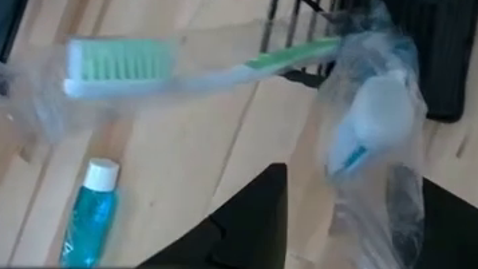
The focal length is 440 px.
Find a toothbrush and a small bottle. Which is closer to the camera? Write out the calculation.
Toothbrush: at (118, 67), depth ~ 11.5 cm
Small bottle: at (89, 225), depth ~ 33.5 cm
Compare the depths: 11.5 < 33.5
Closer to the camera: toothbrush
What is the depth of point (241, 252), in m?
0.063
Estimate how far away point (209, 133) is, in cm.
31.7
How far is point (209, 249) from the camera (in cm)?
6.3
